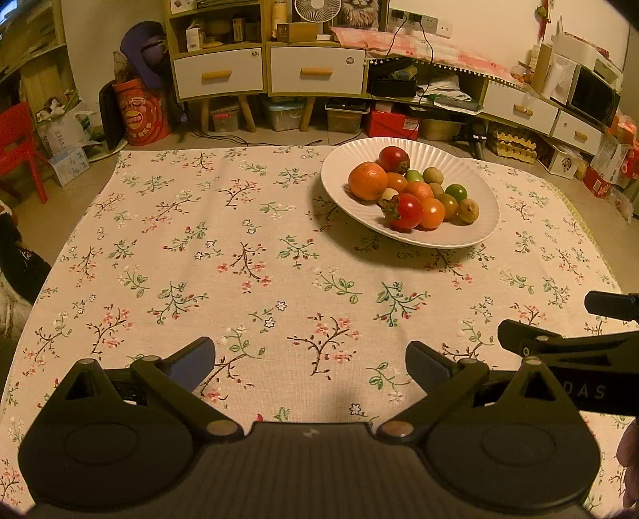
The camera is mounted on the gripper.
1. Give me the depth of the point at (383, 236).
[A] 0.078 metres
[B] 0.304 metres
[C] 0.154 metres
B
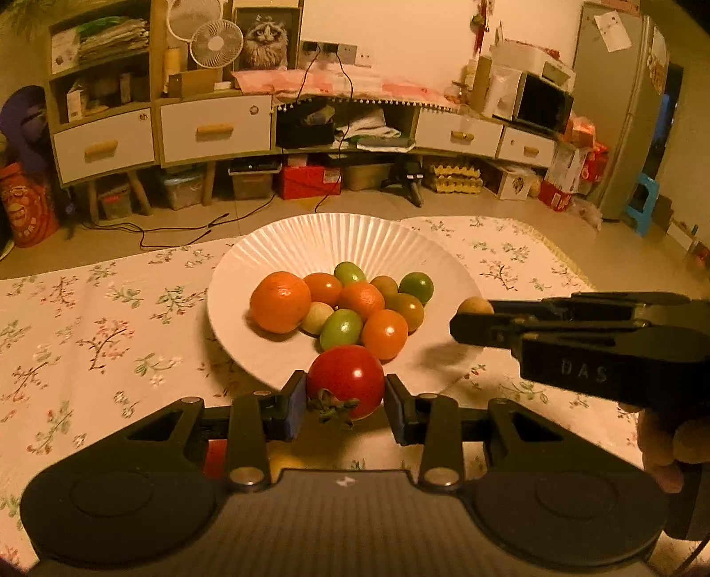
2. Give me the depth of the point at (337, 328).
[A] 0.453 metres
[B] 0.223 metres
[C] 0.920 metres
B
